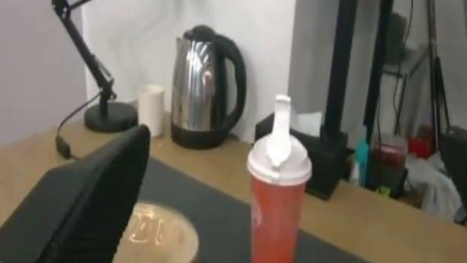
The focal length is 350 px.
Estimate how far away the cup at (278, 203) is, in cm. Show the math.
Real size ~ 7.0 cm
Endpoints: (251, 204), (303, 203)
Size in pixels = sqrt((303 - 251)**2 + (204 - 203)**2) = 52 px
Depth = focal length * real size / size in pixels = 350 * 7.0 / 52 = 47.1 cm
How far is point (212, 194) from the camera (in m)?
0.765
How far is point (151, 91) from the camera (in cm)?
94.3
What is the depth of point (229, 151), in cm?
94.3
